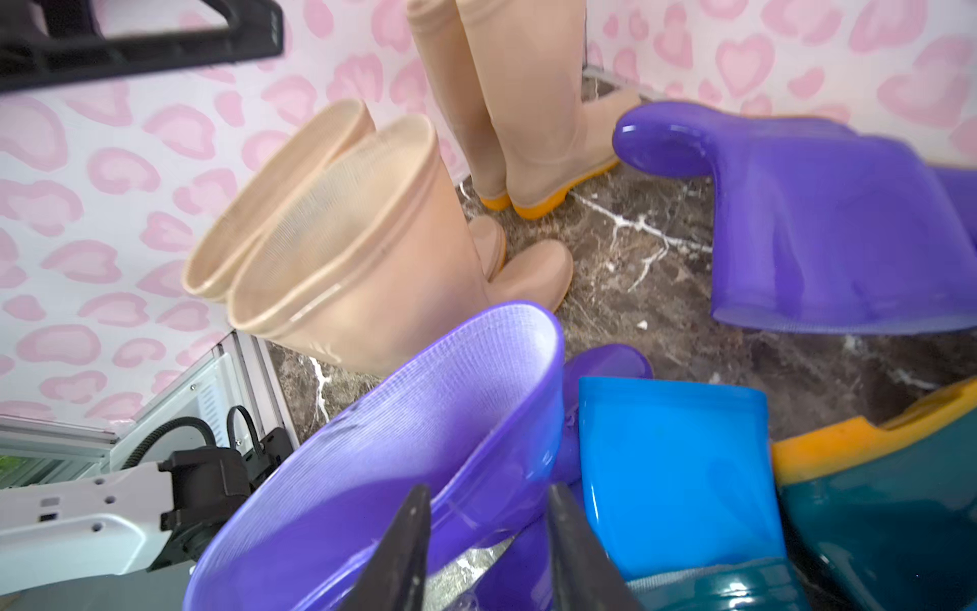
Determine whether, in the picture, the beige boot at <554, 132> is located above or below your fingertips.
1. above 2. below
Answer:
1
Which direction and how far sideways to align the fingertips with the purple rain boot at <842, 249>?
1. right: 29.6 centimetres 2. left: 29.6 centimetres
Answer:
1
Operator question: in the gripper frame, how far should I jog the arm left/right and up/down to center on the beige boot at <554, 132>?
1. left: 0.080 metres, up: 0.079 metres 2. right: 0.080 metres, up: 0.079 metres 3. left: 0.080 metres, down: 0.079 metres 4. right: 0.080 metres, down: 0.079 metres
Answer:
2
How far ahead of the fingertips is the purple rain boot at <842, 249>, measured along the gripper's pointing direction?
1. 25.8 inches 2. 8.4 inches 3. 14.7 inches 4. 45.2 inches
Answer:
2
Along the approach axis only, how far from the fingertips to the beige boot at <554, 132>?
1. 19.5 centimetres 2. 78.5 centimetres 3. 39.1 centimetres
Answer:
3
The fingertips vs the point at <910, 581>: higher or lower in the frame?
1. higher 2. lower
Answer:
1
